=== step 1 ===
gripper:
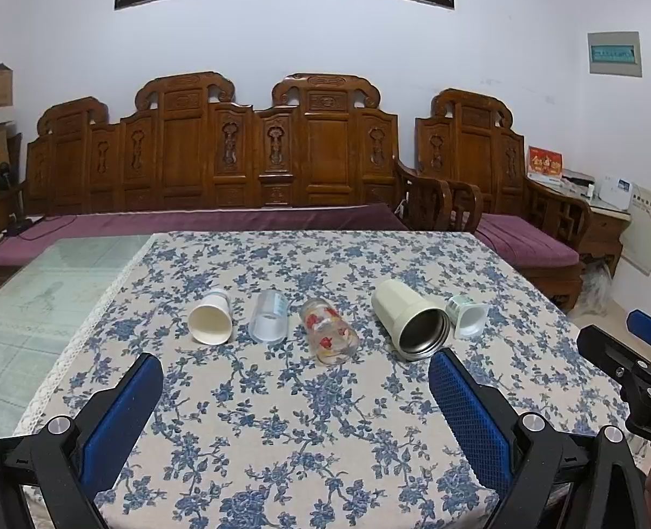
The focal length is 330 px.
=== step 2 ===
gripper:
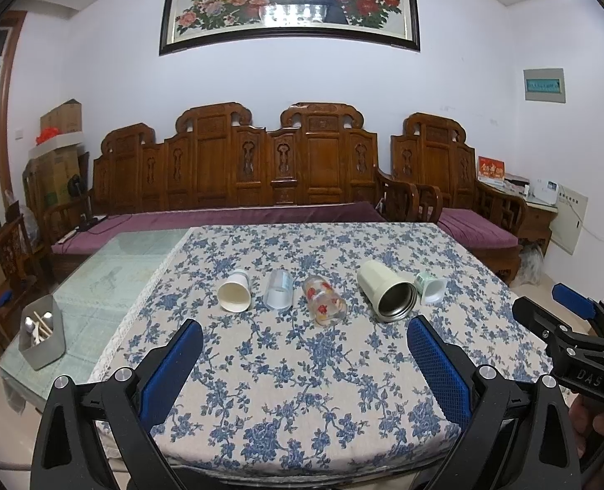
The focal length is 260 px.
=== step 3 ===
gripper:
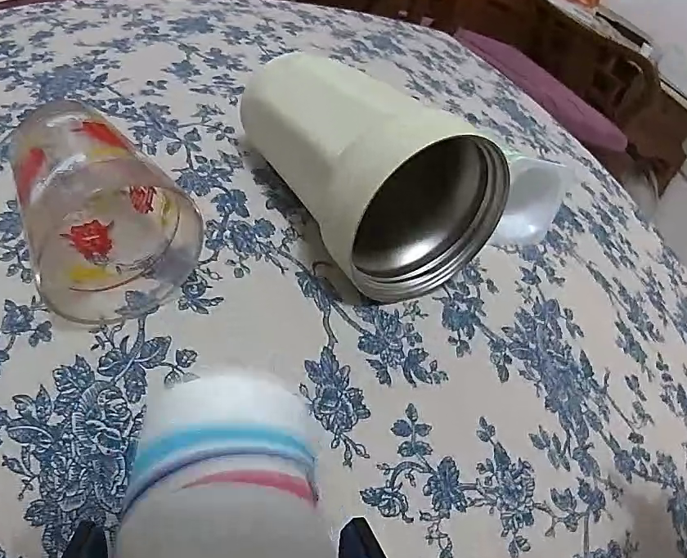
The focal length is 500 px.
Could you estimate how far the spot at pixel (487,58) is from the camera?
It's 108.5cm away.
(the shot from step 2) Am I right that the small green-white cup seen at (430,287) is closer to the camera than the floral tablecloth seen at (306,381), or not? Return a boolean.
False
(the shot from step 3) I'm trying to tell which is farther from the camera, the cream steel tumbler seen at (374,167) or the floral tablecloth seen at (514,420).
The floral tablecloth.
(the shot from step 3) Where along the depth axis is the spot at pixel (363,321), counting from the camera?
The camera is 23.0cm from the spot at pixel (363,321).
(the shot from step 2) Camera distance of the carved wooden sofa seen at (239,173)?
Looks like 152.7cm.
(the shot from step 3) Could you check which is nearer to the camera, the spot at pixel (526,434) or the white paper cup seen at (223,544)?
The nearer one is the white paper cup seen at (223,544).
